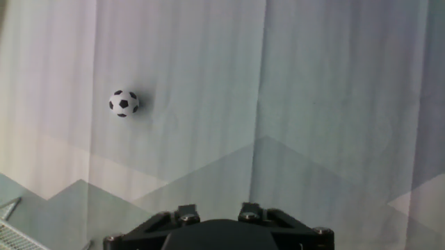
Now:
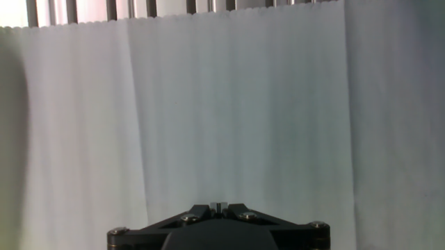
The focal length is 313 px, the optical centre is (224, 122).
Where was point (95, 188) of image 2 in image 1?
[53, 53]
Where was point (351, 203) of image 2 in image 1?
[255, 100]
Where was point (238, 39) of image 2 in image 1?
out of view
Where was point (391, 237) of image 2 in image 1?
[283, 132]
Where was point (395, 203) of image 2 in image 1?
[290, 106]
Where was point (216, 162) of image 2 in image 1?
[154, 50]
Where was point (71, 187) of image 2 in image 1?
[34, 50]
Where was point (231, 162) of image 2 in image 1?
[167, 51]
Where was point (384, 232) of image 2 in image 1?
[278, 127]
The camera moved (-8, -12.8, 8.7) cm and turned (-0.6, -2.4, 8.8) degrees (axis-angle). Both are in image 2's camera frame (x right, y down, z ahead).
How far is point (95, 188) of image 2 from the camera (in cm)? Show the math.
In image 1: (53, 53)
Lens distortion: small
With the camera's turn undone = (53, 53) rotated by (0.6, 2.4, -8.8) degrees = (61, 77)
Disparity in y = 77 − 188 = -111 px
Pixels from centre = 77 − 122 = -45 px
Depth = (focal length × move down − pixels from centre × move ahead) / disparity = (313 × (-12.8) − (-45) × 8.7) / (-111) = (-4006.4 − (-391.5)) / (-111) = -3614.9 / (-111) = 32.6 cm
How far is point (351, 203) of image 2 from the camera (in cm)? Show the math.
In image 1: (255, 100)
Lens distortion: small
With the camera's turn undone = (255, 100) rotated by (0.6, 2.4, -8.8) degrees = (264, 91)
Disparity in y = 91 − 203 = -112 px
Pixels from centre = 91 − 122 = -31 px
Depth = (focal length × move down − pixels from centre × move ahead) / disparity = (313 × (-12.8) − (-31) × 8.7) / (-112) = (-4006.4 − (-269.7)) / (-112) = -3736.7 / (-112) = 33.4 cm
